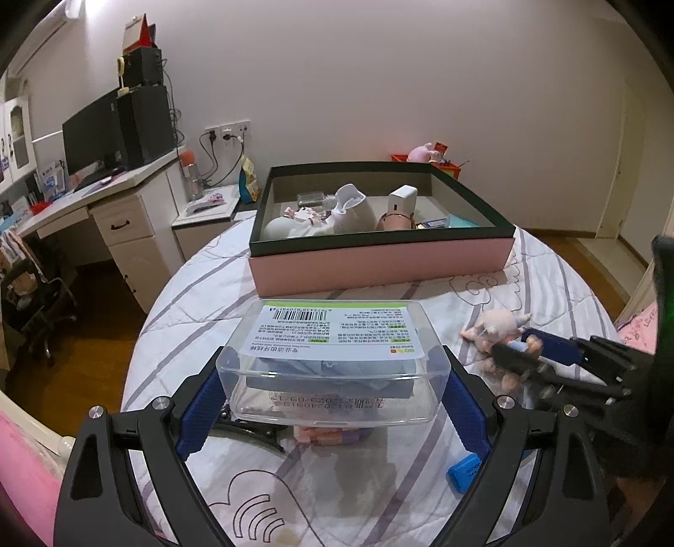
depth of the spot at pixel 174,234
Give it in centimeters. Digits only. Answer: 102.6
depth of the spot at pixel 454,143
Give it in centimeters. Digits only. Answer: 126.0
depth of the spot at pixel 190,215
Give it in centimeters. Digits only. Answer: 104.3
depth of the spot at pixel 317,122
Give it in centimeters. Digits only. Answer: 114.7
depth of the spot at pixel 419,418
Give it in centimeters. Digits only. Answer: 8.7
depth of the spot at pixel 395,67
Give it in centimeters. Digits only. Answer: 97.2
